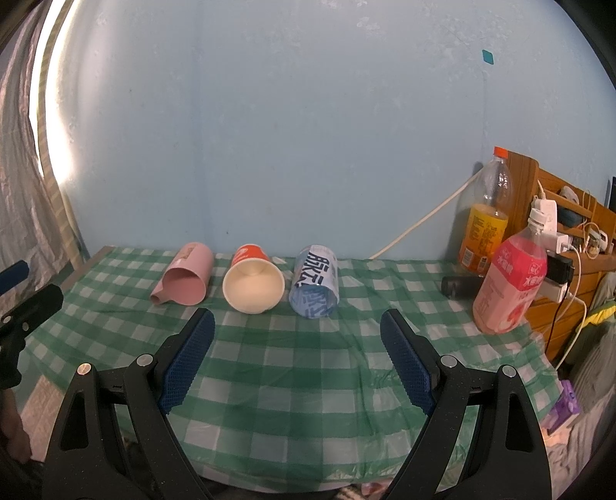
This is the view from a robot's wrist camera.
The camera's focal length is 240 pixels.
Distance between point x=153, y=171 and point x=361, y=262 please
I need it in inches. About 18.8 inches.
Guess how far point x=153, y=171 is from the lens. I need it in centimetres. About 40.5 centimetres from the camera.
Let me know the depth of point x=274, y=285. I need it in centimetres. About 33.7 centimetres from the camera.
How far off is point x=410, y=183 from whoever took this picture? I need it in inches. 15.4 inches or so.
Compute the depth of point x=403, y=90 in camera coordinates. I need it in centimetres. It's 31.0 centimetres away.
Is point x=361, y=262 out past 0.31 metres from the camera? yes
